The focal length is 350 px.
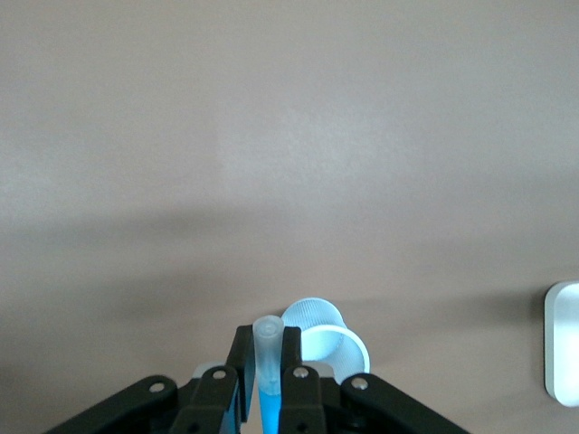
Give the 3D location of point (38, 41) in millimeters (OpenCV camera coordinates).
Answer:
(-267, -187, 366)

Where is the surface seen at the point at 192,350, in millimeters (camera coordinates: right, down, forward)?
(-120, 159, 420)

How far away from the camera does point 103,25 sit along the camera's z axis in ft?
1.214

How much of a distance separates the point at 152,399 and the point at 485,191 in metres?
0.444

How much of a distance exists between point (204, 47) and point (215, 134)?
9.5 cm

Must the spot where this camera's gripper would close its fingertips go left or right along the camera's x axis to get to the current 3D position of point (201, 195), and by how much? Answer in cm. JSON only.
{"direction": "left", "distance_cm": 9.2}

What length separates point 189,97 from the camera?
0.387 m

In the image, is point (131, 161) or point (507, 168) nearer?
point (131, 161)

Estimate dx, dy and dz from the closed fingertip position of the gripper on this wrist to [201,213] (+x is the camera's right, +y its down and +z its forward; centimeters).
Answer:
(-9.3, -6.5, 23.9)

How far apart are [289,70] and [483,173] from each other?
0.268 meters

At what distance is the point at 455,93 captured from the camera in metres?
0.416

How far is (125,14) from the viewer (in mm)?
371

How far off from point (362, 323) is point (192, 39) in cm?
38.7

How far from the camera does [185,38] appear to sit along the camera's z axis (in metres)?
0.379

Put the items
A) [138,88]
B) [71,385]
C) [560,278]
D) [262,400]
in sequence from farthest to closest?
[560,278] → [71,385] → [138,88] → [262,400]

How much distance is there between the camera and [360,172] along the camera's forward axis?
416 millimetres

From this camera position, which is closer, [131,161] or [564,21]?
[131,161]

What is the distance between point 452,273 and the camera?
0.442 metres

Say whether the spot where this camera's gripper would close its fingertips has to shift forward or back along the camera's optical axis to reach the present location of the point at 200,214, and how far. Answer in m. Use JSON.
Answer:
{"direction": "forward", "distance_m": 0.239}

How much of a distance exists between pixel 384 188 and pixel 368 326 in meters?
0.174

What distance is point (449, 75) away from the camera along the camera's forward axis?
0.413 meters

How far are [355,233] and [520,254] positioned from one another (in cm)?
22.3

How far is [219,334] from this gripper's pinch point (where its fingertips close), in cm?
28.1

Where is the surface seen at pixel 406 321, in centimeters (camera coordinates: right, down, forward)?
(14.6, 13.1, 44.3)

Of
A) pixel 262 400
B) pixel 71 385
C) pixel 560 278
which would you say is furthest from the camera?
pixel 560 278

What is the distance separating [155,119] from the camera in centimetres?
38.6

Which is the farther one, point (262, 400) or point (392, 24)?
point (392, 24)
